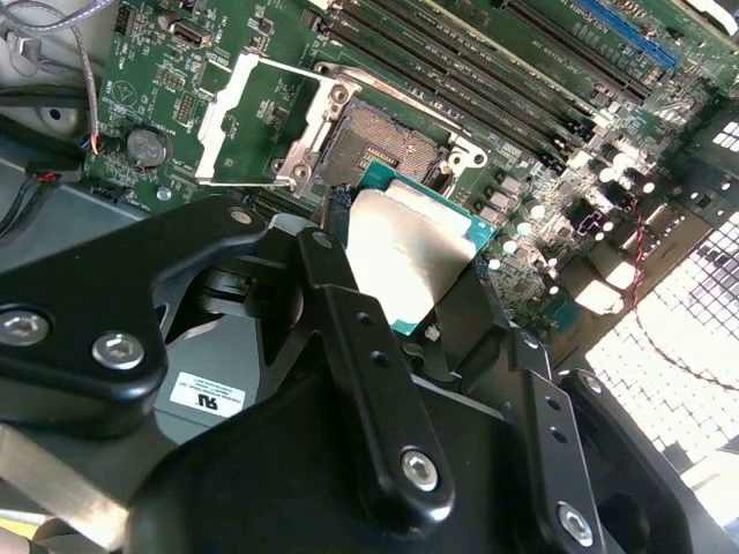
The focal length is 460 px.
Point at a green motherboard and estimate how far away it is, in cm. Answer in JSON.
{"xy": [550, 89], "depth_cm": 22.8}
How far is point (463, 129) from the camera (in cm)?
24.0
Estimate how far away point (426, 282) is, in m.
0.154
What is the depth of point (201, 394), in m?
0.195
